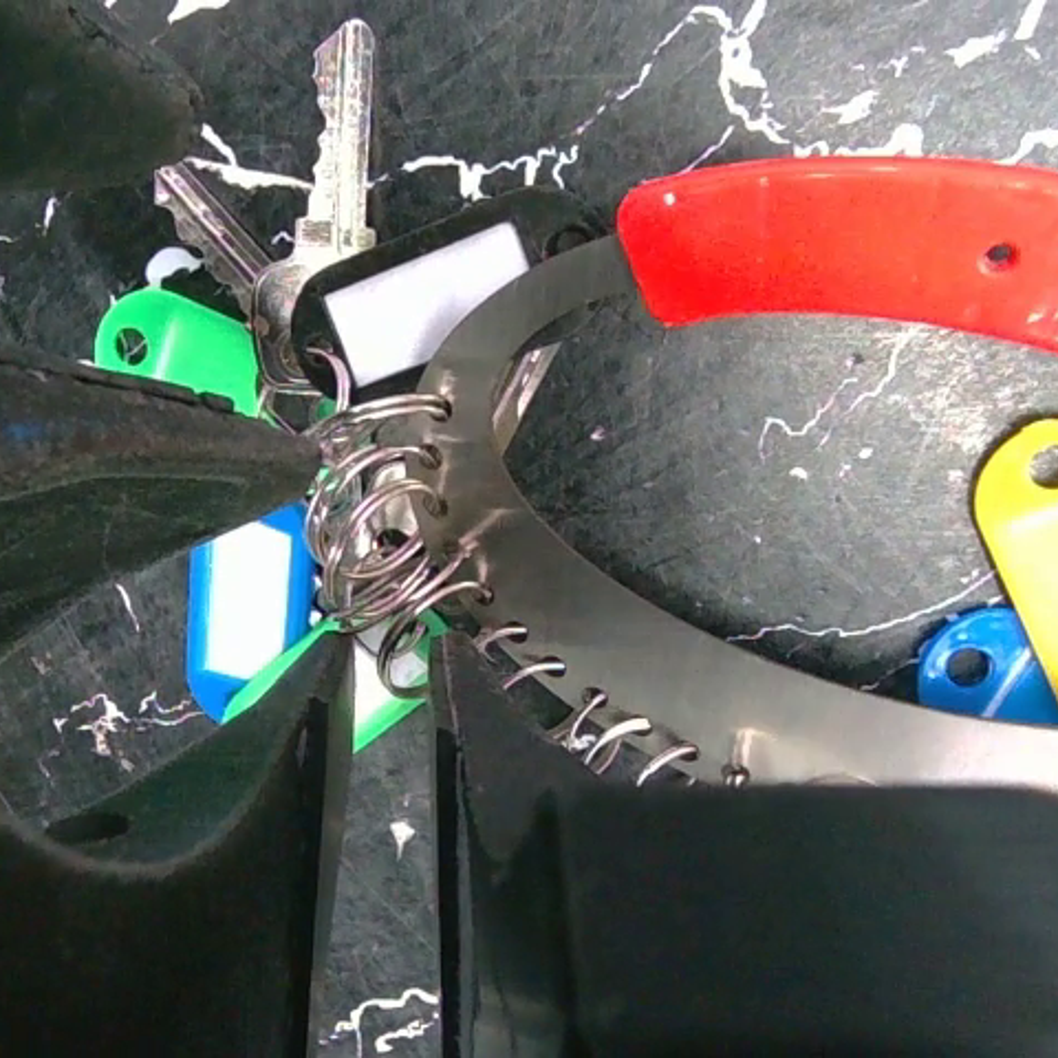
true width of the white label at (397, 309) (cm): 1
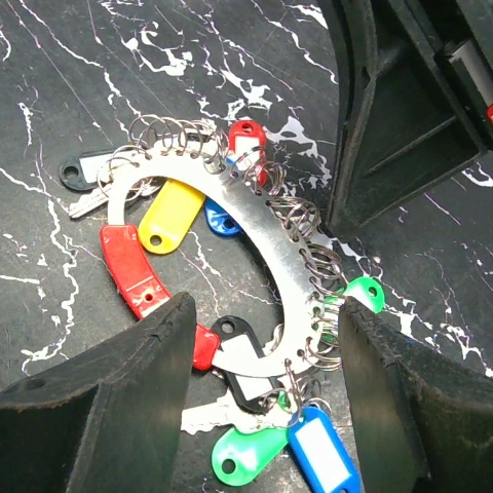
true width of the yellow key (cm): 2
